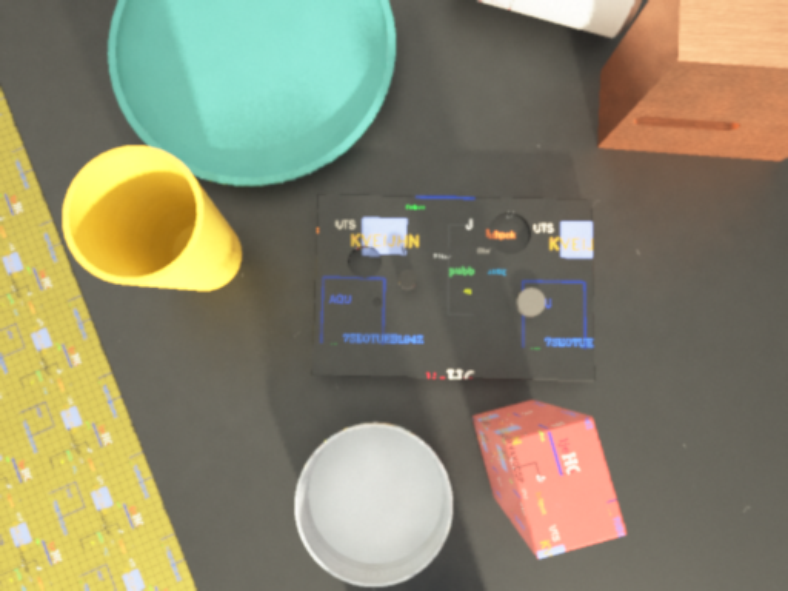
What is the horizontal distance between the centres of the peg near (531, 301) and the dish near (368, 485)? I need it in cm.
16

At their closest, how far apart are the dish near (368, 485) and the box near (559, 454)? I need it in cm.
3

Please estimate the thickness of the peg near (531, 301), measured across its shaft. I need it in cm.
2

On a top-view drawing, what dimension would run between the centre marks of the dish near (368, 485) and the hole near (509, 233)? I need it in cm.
19

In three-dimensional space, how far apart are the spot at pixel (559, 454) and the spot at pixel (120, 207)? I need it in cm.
27

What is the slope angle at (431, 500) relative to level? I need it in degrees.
0

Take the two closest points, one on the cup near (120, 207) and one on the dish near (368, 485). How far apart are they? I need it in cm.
12

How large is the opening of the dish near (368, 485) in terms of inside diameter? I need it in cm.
9

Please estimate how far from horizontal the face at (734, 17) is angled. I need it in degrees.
0

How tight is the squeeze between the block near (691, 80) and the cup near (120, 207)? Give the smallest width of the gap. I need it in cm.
24

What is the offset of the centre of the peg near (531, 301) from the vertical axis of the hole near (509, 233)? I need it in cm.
5

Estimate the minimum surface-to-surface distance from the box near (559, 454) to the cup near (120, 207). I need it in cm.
17

